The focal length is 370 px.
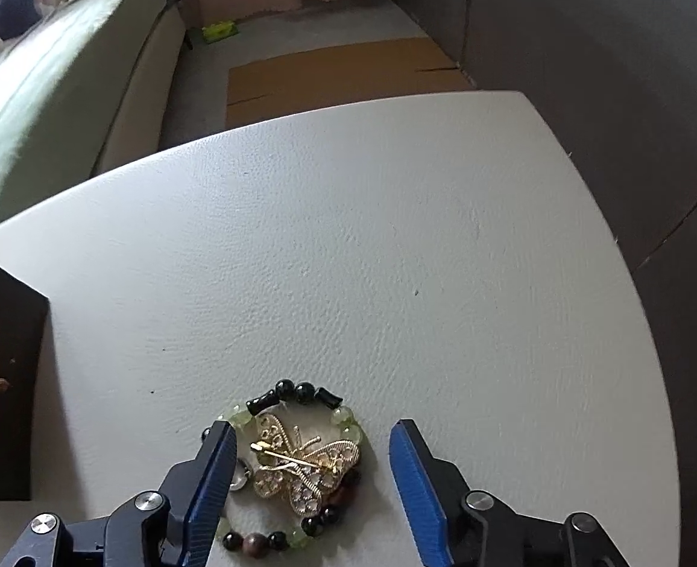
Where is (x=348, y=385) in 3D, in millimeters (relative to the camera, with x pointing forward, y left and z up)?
(133, 0, -37)

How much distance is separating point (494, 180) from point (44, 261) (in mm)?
264

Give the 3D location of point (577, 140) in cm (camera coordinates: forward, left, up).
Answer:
(54.7, -41.6, 27.2)

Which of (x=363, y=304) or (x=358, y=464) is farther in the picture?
(x=363, y=304)

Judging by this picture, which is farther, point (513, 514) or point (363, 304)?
point (363, 304)

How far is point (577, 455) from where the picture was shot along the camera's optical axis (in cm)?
11.0

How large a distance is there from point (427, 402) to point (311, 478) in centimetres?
4.9

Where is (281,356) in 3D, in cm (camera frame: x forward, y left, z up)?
(14.0, 2.6, -2.8)

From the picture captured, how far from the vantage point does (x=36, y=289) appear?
0.170 meters

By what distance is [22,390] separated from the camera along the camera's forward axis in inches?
5.24

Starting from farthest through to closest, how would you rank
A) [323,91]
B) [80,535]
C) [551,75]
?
1. [323,91]
2. [551,75]
3. [80,535]

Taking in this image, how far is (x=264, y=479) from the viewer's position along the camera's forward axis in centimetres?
11.5

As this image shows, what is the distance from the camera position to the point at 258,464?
0.387 ft

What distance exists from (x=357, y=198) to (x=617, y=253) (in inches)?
5.08

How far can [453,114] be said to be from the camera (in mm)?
192

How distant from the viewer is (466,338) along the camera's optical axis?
136mm

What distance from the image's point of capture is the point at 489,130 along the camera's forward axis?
0.184m

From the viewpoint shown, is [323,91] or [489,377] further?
[323,91]

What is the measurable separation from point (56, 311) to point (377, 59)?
3.628 ft

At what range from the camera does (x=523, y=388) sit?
0.125 metres

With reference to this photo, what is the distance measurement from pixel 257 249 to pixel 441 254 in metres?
0.080

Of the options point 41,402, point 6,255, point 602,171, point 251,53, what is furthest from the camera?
point 251,53

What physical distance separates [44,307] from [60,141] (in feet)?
1.265
